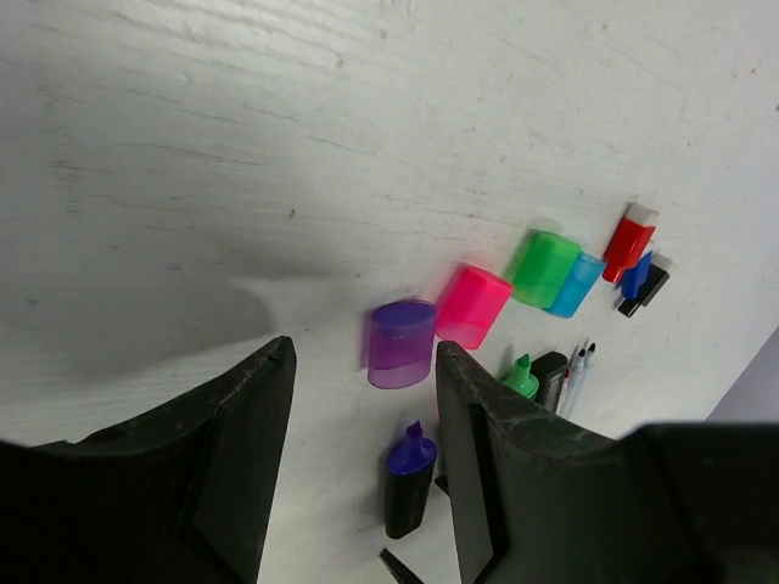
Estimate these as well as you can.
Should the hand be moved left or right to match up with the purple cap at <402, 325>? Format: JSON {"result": "right"}
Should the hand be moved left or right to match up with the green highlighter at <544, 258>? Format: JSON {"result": "right"}
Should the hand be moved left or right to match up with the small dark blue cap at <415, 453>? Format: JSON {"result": "right"}
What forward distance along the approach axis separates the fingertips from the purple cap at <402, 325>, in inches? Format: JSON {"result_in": 0.8}
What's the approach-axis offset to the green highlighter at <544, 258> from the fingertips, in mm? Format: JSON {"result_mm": 59}
